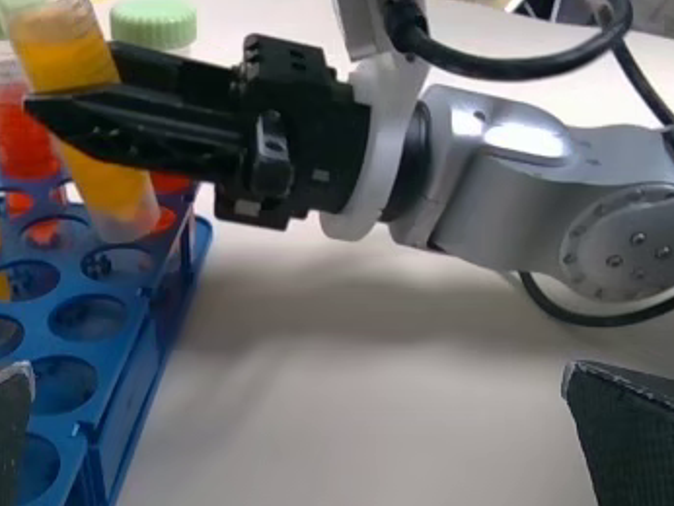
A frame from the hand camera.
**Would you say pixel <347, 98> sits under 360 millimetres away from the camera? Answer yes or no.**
Yes.

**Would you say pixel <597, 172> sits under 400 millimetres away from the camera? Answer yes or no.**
Yes.

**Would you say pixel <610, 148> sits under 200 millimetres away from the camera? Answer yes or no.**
No.

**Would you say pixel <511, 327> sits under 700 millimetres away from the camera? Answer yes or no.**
Yes.

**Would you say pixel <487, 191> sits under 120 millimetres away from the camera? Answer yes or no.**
No.

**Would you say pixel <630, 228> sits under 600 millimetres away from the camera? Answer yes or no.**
Yes.

